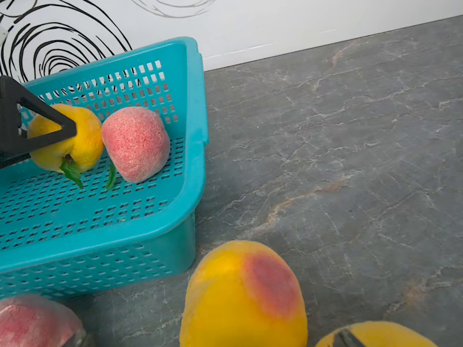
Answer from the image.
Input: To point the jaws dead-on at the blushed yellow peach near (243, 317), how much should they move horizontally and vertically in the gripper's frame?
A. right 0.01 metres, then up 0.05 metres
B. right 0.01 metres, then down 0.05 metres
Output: B.
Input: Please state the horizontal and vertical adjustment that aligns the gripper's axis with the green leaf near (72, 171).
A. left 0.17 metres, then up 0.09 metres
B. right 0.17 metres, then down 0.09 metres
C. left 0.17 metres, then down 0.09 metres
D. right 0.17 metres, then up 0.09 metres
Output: C.
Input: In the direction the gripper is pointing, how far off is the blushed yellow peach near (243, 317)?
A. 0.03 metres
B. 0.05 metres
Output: A.
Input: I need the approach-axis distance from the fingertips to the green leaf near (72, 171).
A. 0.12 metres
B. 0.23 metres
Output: B.
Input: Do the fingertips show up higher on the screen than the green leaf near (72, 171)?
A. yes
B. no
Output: B.
